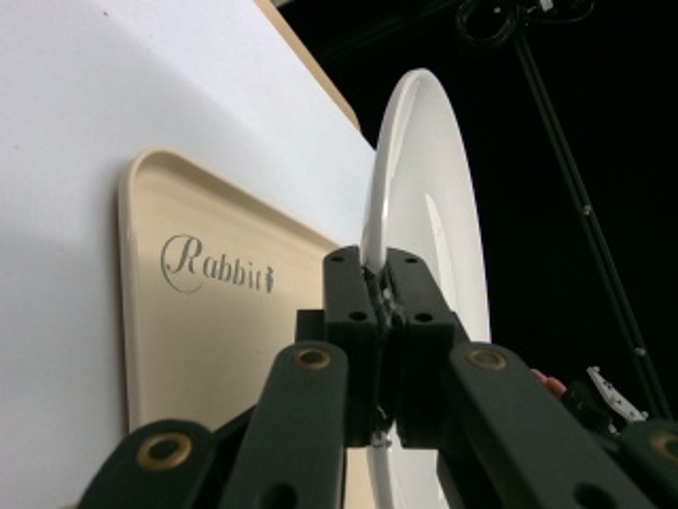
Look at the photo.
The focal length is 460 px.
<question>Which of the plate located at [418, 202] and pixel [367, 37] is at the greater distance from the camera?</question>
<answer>Pixel [367, 37], it's more distant.</answer>
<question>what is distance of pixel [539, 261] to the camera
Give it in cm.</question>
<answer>I'd say 101.0 centimeters.</answer>
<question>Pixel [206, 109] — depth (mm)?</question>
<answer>I'd say 294 millimeters.</answer>
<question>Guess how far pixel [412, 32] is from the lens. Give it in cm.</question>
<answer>Pixel [412, 32] sits about 102.0 centimeters away.</answer>
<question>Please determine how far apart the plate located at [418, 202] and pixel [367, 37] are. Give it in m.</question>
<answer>Best guess: 0.958 meters.</answer>
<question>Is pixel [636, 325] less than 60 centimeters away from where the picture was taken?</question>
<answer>No.</answer>
